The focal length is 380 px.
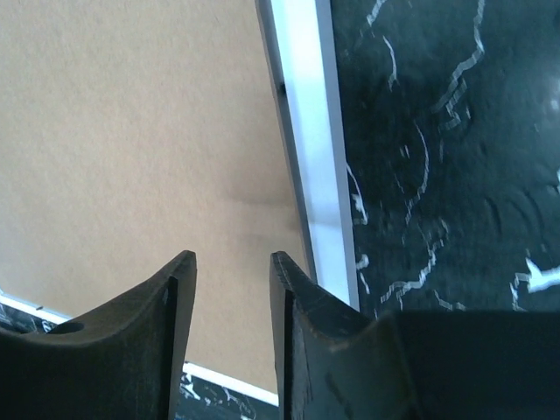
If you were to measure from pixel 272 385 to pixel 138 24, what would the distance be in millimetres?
234

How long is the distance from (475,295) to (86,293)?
28.7cm

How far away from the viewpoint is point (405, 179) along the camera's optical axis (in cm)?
15.6

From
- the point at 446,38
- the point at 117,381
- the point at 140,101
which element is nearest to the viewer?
the point at 117,381

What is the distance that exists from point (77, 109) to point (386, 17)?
0.15 meters

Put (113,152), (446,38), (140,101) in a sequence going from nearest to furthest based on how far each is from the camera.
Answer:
1. (446,38)
2. (140,101)
3. (113,152)

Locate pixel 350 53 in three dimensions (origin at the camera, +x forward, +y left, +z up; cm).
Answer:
(13.8, -2.5, 5.6)

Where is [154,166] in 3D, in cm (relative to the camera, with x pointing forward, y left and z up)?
(18.6, 6.3, 2.2)

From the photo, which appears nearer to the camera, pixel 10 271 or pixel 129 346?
pixel 129 346

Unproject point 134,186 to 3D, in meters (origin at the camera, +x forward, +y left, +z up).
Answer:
(0.200, 0.079, 0.013)

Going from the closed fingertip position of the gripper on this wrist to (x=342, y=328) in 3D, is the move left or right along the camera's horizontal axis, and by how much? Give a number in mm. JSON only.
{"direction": "right", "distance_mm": 31}

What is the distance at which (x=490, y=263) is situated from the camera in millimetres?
161

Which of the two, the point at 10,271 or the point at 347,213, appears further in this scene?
the point at 10,271

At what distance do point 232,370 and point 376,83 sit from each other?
0.22 m

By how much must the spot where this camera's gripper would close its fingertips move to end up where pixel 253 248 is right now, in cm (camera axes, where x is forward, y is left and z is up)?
(4.3, -0.6, 0.0)

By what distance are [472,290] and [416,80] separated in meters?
0.10

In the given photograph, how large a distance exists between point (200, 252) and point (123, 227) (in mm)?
57

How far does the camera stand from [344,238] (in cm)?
17.4

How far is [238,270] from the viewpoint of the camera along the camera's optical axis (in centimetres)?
20.4

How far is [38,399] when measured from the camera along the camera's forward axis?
43mm

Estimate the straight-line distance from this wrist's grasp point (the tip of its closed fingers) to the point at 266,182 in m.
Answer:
0.04

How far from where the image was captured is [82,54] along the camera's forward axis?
0.547 ft

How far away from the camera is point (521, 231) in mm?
148

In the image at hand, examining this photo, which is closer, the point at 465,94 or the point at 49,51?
the point at 465,94

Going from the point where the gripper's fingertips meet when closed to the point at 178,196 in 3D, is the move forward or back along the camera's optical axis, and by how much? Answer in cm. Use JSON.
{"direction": "forward", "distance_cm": 4.2}

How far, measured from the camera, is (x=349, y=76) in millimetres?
143

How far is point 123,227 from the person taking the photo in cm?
22.5
